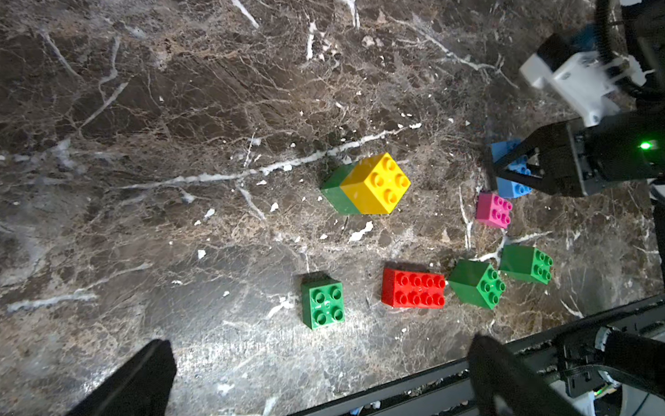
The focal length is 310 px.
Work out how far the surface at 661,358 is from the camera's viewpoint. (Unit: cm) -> 40.7 cm
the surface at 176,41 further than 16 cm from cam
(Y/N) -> Y
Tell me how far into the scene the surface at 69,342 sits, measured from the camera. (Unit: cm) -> 20.3 cm
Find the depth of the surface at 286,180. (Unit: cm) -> 27.4 cm
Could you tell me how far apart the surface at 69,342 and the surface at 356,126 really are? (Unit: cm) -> 27.9 cm
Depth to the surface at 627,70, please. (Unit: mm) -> 259 mm
